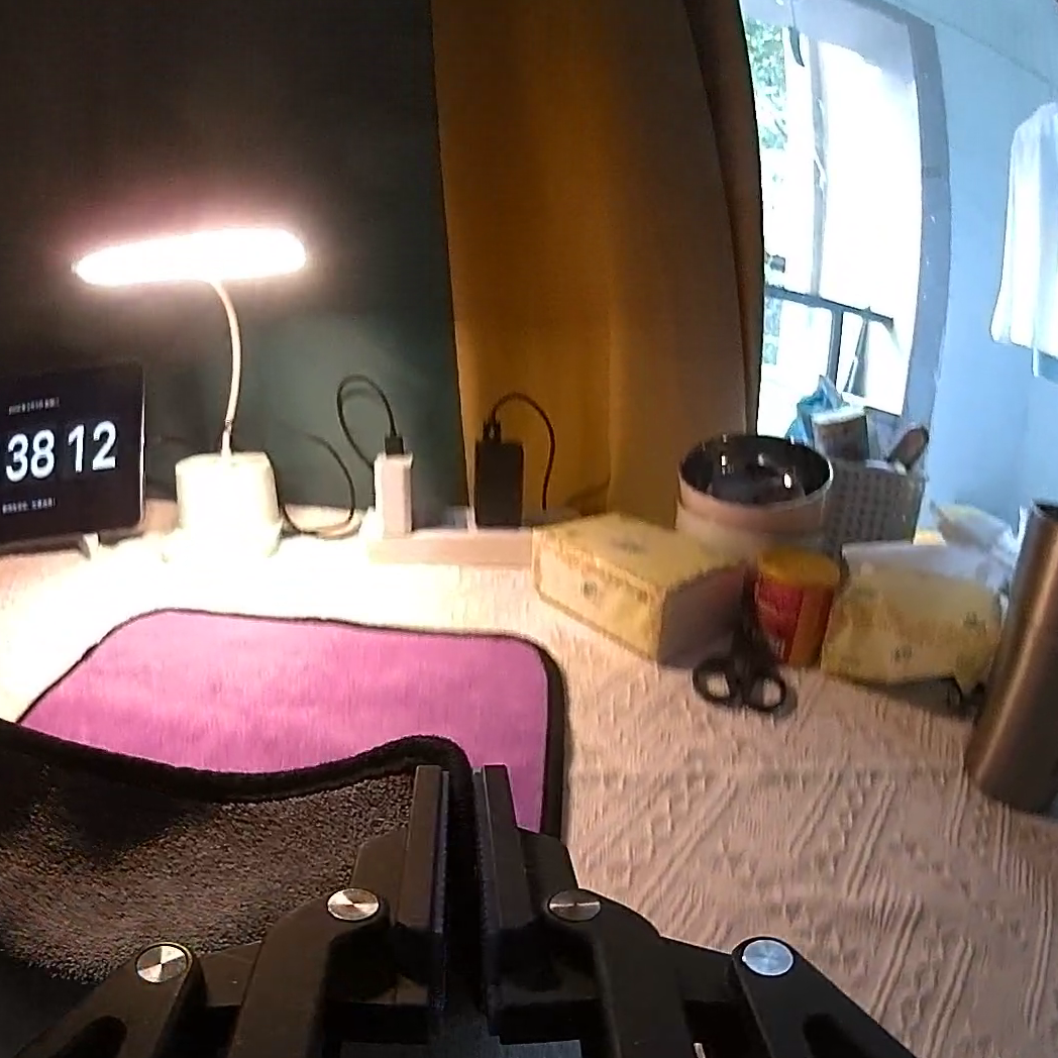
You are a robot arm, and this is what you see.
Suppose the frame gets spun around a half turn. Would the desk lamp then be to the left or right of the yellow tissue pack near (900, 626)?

right

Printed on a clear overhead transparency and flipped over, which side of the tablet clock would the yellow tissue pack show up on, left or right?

left

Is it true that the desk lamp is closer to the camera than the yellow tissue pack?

no

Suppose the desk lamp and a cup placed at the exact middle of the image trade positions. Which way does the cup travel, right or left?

left

